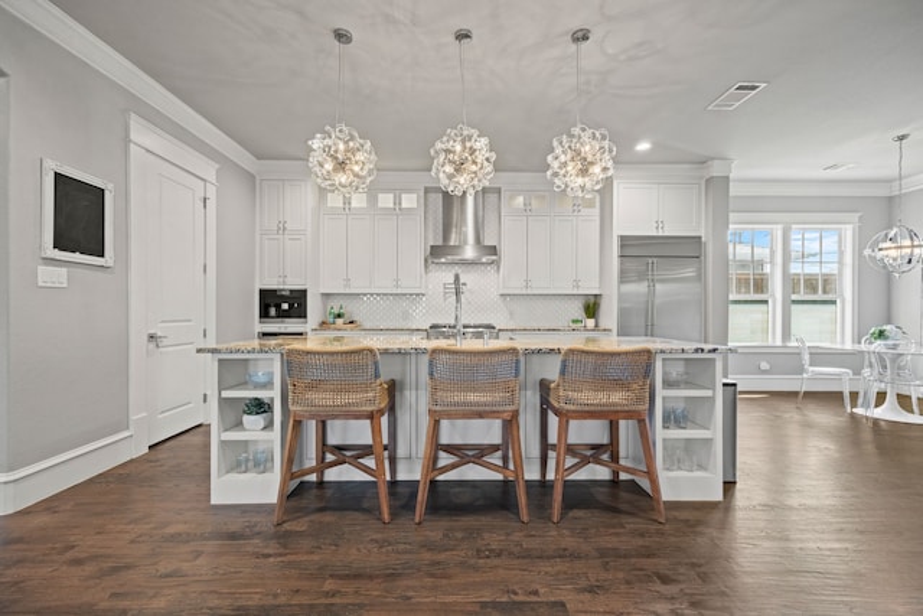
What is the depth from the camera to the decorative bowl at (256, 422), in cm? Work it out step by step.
Edges: (241, 422), (271, 420)
Actual size parallel to the image plane: about 16.6 cm
Size in the image = sqrt((271 - 241)^2 + (422 - 420)^2) = 30 px
Focal length: about 450 px
Distance from the camera = focal length * actual size / size in the image = 450 * 16.6 / 30 = 249.0 cm
